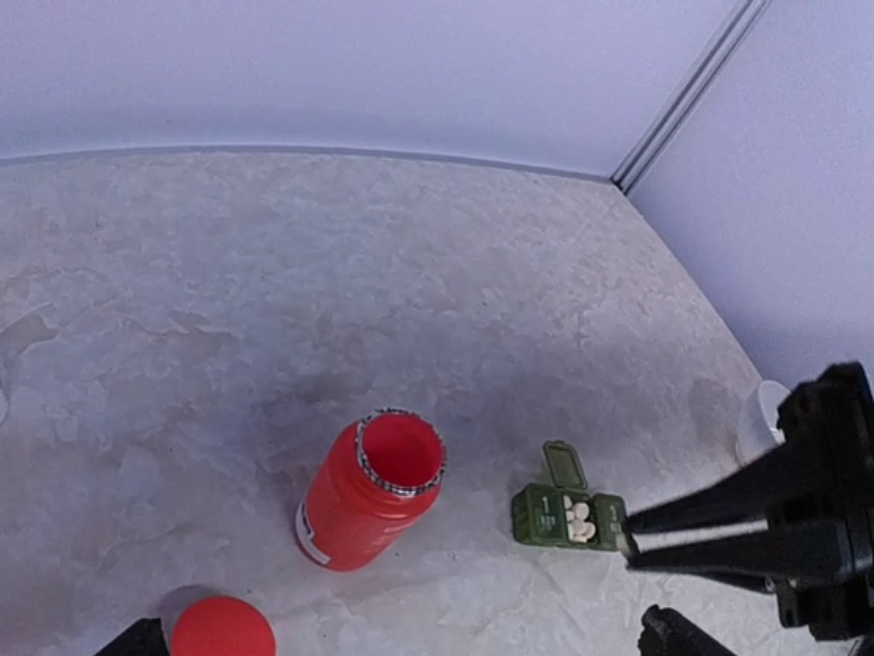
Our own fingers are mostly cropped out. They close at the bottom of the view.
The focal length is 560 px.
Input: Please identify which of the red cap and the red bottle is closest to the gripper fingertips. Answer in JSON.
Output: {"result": "red bottle"}
